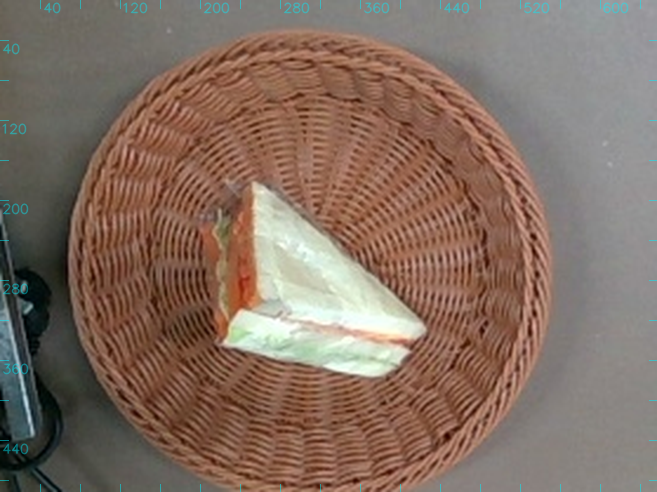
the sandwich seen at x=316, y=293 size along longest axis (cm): 14
